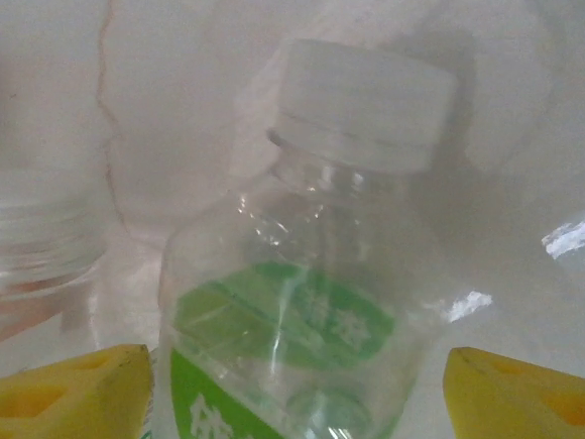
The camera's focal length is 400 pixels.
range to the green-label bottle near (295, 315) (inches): 4
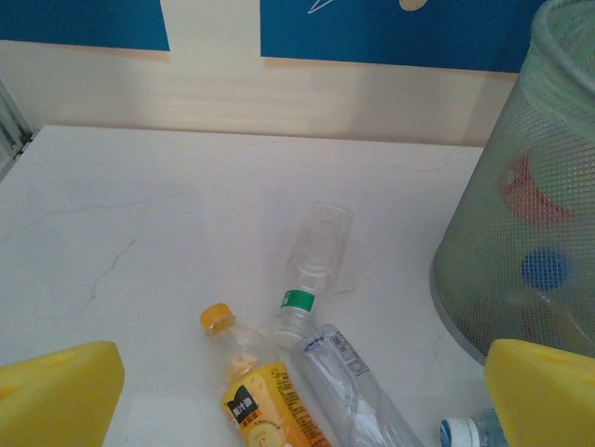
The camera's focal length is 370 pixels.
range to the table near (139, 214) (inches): 19
